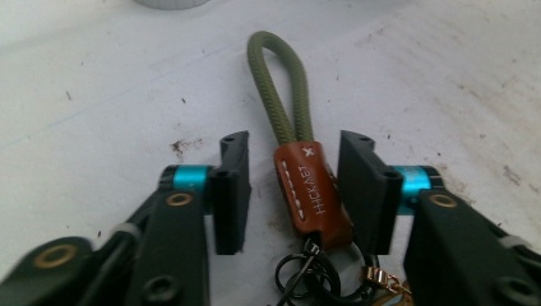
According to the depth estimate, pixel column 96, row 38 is 14.5 cm from the camera.
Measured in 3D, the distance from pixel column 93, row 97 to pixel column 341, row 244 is 12.4 cm.
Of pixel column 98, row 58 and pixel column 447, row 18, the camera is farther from pixel column 447, row 18.
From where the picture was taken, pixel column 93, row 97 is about 12.7 cm away.
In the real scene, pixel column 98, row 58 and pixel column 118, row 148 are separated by 5.6 cm, point to point.
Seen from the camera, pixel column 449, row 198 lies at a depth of 7.0 cm.
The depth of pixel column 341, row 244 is 9.0 cm.
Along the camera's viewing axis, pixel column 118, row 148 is 11.5 cm out.
